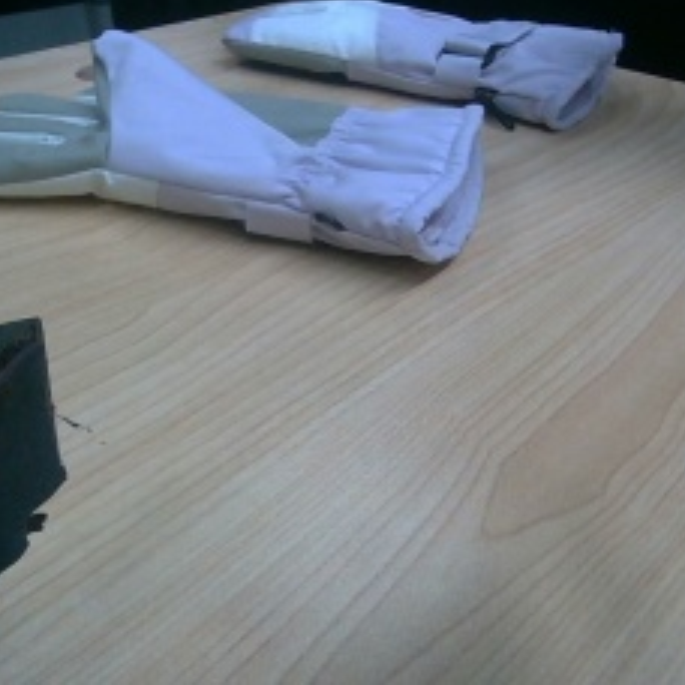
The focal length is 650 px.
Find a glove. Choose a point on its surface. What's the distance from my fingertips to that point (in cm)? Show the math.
Where the fingertips would meet: at (368, 368), depth ≈ 11.4 cm
Glove: at (527, 67), depth ≈ 34.6 cm
Forward = object depth - fingertip depth = 34.6 - 11.4 = 23.2 cm
Right of the fingertips ≈ 10.5 cm
Down from the fingertips ≈ -14.5 cm
Total distance = √(forward² + right² + down²) = √(23.2² + 10.5² + (-14.5)²) = 29.3 cm
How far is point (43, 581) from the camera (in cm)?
13.9
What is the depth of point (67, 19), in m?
0.861
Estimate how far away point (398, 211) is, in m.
0.216
